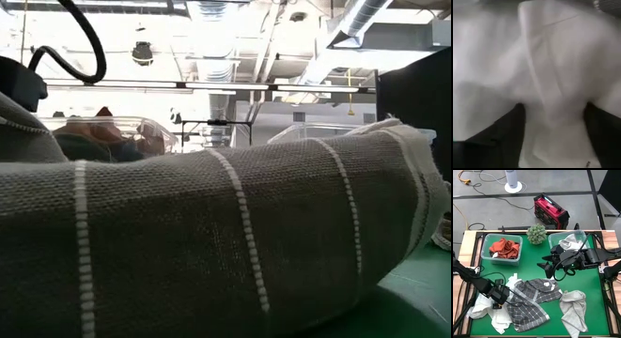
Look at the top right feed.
Query: Could you work out how far sideways the hand must move to line up with the white towel @ (483, 70)?
Result: Approximately 4.8 cm to the left.
Query: Find the gripper-frame vertical offset from the pointing axis to the white towel @ (483, 70).
Result: 3.1 cm up in the tool frame.
